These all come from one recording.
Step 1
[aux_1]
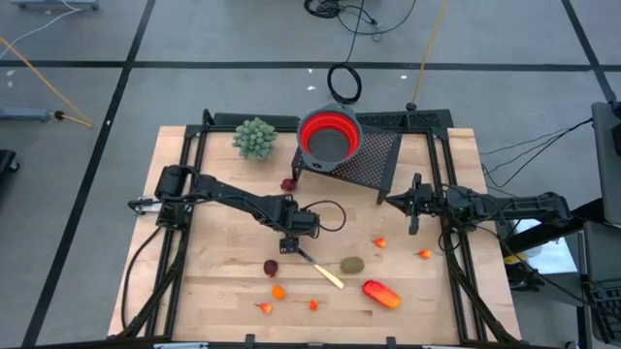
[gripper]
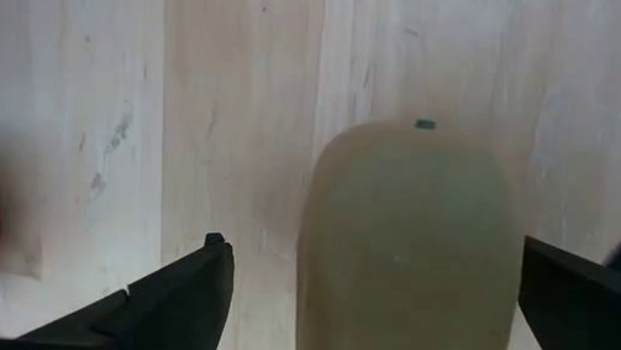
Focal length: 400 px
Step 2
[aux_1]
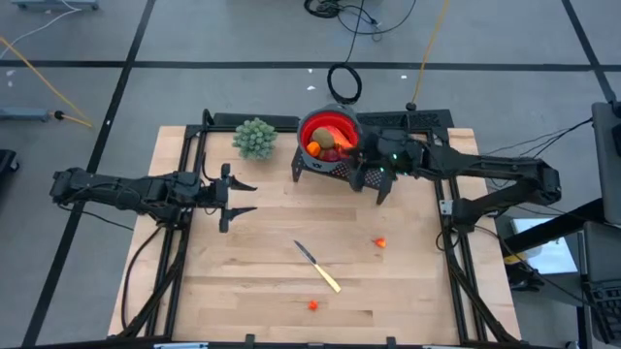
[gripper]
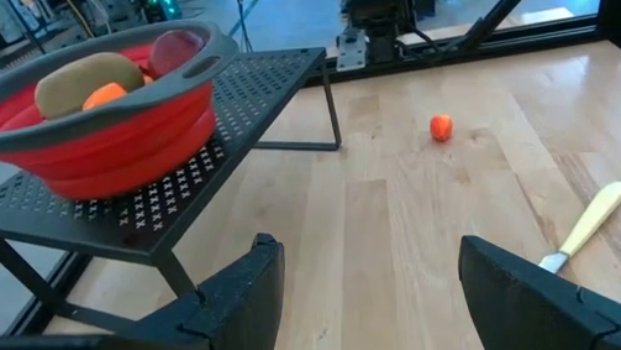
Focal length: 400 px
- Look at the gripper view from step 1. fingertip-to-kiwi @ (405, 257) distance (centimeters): 3.7
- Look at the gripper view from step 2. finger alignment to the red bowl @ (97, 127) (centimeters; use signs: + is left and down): [14.9, -0.5]
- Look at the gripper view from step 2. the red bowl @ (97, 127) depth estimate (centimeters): 23.2
